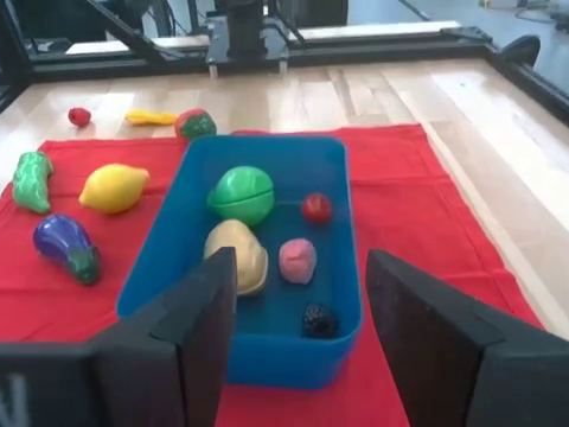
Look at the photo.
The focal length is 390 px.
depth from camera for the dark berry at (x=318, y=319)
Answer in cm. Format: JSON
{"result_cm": 24}
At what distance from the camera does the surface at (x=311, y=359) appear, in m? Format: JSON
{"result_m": 0.19}
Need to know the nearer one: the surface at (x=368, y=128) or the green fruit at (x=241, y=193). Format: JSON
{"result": "green fruit at (x=241, y=193)"}
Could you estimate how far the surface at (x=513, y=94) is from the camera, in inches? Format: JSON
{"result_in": 20}
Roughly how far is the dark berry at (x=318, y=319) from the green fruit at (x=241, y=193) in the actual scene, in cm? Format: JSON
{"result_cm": 11}
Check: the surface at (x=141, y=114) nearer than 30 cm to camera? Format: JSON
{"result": false}
